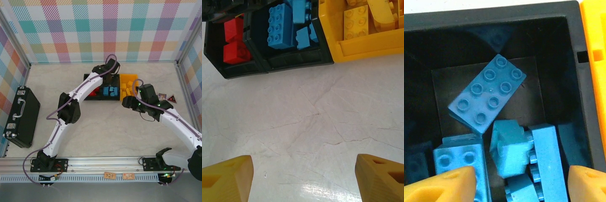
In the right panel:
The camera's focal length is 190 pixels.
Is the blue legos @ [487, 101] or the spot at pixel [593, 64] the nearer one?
spot at pixel [593, 64]

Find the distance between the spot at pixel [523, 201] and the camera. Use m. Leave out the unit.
0.142

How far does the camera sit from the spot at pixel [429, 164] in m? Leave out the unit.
0.132

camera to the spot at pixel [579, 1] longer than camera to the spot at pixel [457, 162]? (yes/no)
yes

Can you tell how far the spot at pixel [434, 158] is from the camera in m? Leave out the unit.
0.129

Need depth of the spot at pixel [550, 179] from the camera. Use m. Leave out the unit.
0.145

